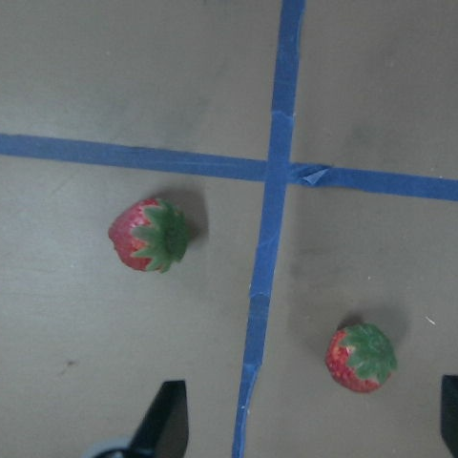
Does the strawberry at (148, 236) appear on the right-hand side relative to the gripper? (yes/no)
=> No
Point the gripper at the strawberry at (148, 236): going by the camera picture, up or down?
=> Up
